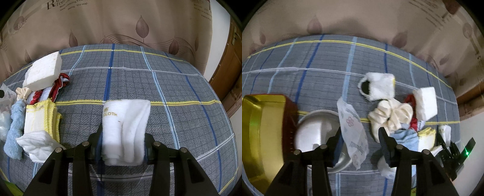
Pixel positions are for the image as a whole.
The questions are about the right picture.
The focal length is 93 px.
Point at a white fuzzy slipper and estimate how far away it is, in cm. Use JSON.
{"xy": [378, 88], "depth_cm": 18.0}
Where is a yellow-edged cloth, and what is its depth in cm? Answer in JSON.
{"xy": [427, 138], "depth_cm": 17.7}
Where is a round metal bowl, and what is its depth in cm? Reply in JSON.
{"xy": [314, 132], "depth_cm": 12.0}
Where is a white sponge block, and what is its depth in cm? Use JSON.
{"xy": [426, 104], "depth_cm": 16.0}
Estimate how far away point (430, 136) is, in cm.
17.9
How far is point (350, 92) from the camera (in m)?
0.199
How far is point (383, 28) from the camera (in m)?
0.209
